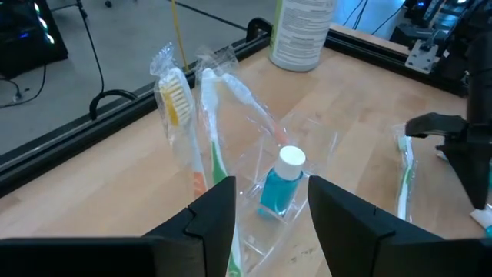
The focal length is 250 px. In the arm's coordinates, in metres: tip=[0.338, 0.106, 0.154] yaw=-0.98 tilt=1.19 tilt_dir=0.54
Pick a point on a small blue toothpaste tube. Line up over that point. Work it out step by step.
Small blue toothpaste tube: at (278, 185)
Where the gripper would land: below the picture
Gap right in the picture ~ 0.028 m
Gap up in the picture ~ 0.071 m
Picture right, in the arm's axes = (cos(yaw), sin(yaw)) = (cos(-0.98), sin(-0.98)) = (0.557, -0.830)
Picture up, in the arm's axes = (-sin(yaw), cos(yaw)) = (0.830, 0.557)
Move = gap right * picture right + gap up * picture up = 0.028 * (0.557, -0.830) + 0.071 * (0.830, 0.557) = (0.075, 0.016) m
Goal = tip + move = (0.338, 0.106) + (0.075, 0.016) = (0.413, 0.122) m
Distance to move = sqrt(0.075**2 + 0.016**2) = 0.077 m
Lined up to begin with (within 0.02 m)? 0.077 >= 0.02, so no
